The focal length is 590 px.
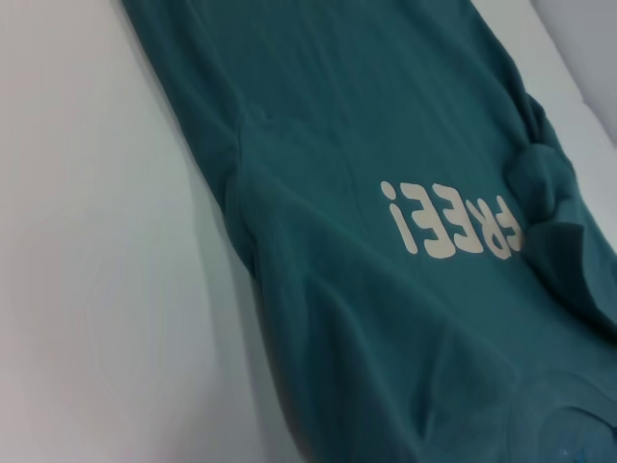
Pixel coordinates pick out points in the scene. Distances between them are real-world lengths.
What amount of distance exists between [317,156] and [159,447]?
7.10 inches

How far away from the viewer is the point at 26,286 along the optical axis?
182mm

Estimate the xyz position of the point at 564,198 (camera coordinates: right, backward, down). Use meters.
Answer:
(0.214, -0.483, -0.031)

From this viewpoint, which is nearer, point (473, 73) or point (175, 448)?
point (175, 448)

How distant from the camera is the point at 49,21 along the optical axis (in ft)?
0.80

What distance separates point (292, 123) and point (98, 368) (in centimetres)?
17.6

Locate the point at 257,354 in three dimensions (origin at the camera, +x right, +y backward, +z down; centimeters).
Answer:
(-1.7, -22.9, 4.6)

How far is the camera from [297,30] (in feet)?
1.22

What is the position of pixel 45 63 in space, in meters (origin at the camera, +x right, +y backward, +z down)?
(-0.099, -0.231, -0.067)

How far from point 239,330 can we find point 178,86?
4.54 inches

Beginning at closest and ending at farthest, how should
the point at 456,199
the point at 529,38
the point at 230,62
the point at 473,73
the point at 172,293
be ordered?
the point at 172,293 < the point at 230,62 < the point at 456,199 < the point at 473,73 < the point at 529,38

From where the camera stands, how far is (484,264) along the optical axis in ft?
1.27

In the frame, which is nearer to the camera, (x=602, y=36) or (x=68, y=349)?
(x=68, y=349)

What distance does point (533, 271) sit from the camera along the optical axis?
17.15 inches

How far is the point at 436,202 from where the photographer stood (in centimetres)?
38.3

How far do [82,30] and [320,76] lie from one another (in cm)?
15.2

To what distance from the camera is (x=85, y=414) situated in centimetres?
17.5

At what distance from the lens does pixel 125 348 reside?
194 millimetres

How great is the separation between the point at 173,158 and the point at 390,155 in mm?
167

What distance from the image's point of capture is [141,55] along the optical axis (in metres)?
0.27

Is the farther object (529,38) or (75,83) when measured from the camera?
(529,38)

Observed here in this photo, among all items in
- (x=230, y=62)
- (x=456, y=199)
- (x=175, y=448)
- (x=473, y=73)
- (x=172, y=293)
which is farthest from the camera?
(x=473, y=73)
